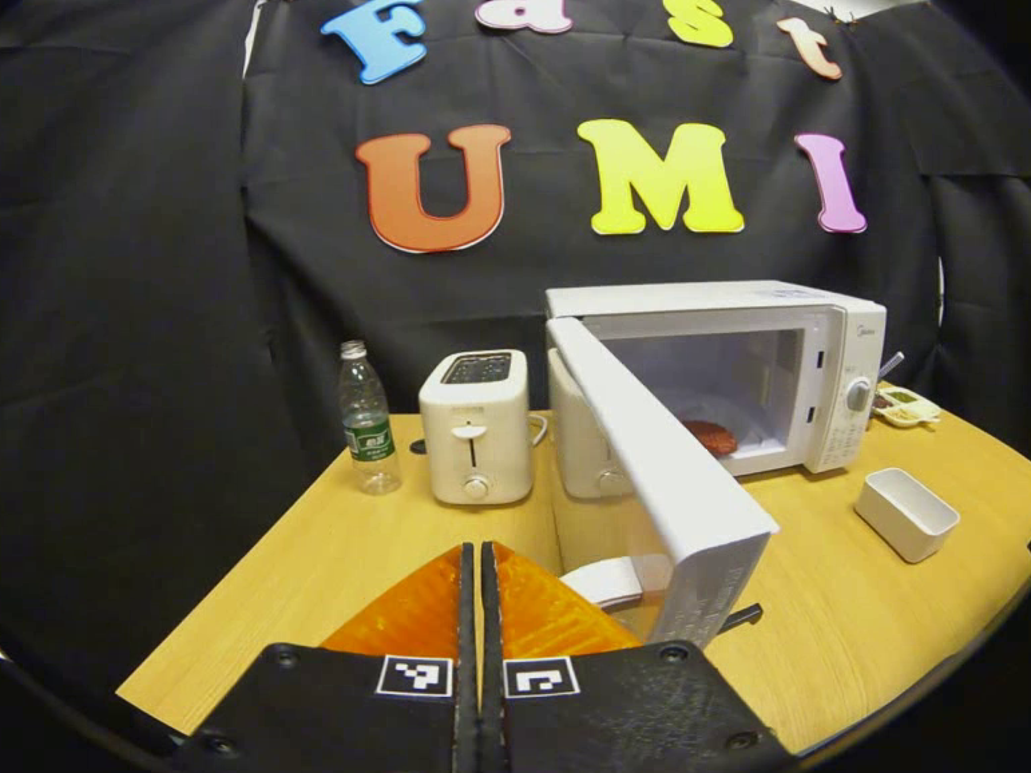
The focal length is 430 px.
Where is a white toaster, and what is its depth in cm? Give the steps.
Position in the image: (472, 397)
Edges: (424, 430), (528, 425)
Apparent span = √((528 − 424)² + (430 − 425)²) = 104 px
Real span ≈ 10.6 cm
Distance from the camera = focal length × real span ÷ apparent span = 430 × 10.6 ÷ 104 = 43.8 cm
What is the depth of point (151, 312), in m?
0.553
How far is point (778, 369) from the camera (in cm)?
42.2
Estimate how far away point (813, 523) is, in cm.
30.8
